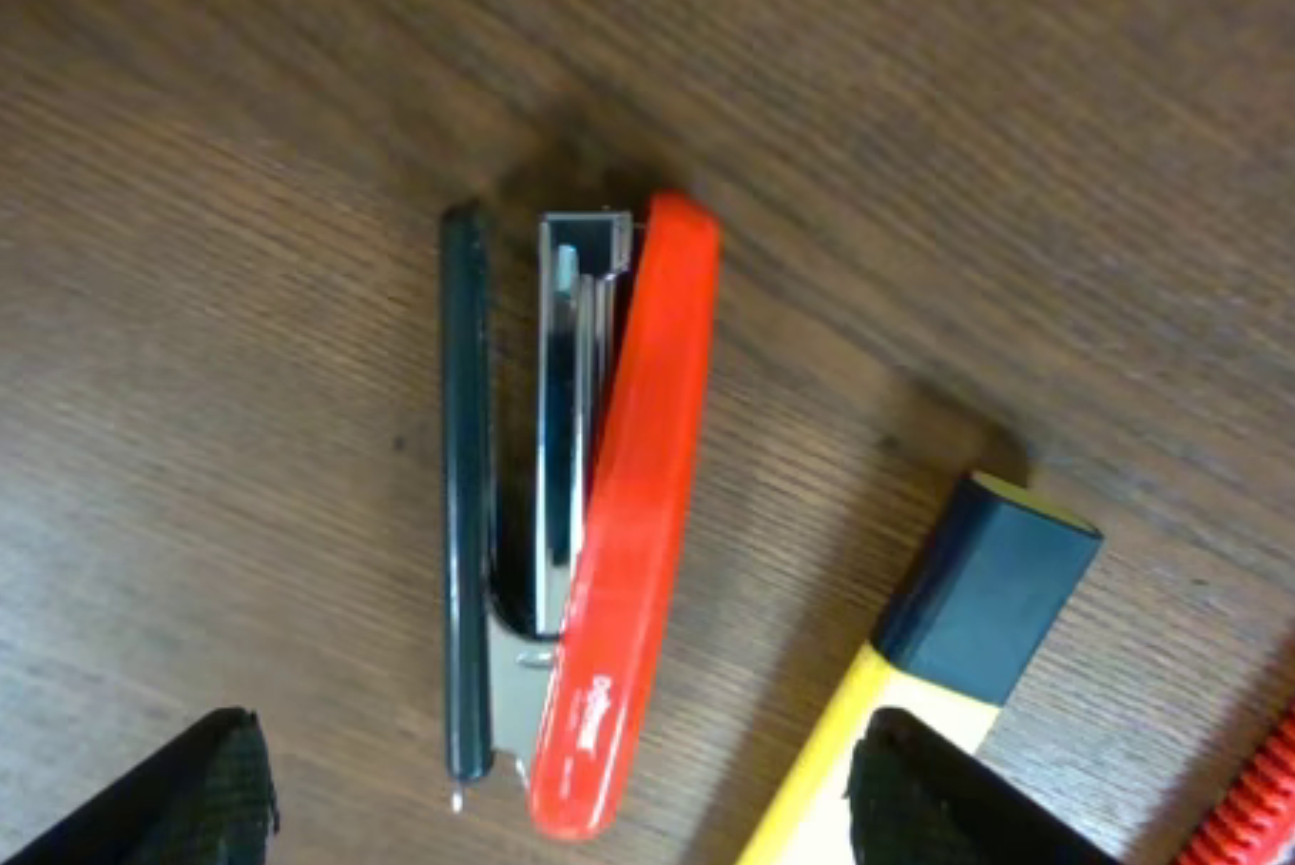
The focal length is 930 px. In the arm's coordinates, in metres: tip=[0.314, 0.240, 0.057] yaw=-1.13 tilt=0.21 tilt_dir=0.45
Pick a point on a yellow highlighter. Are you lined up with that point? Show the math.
Yellow highlighter: pixel (1011, 549)
Going straight down, the gripper lands at: (566, 574)
Offset right in the image ~ 0.070 m
Offset up in the image ~ 0.002 m
Image right, in the arm's axes = (cos(yaw), sin(yaw)) = (cos(-1.13), sin(-1.13)) = (0.427, -0.904)
Image up, in the arm's axes = (-sin(yaw), cos(yaw)) = (0.904, 0.427)
Move = offset right * image right + offset up * image up = 0.070 * (0.427, -0.904) + 0.002 * (0.904, 0.427) = (0.032, -0.062) m
Target = tip + move = (0.314, 0.240) + (0.032, -0.062) = (0.346, 0.178) m
Distance to move = sqrt(0.032**2 + (-0.062)**2) = 0.070 m
Lined up (within 0.02 m)? 0.070 >= 0.02, so no
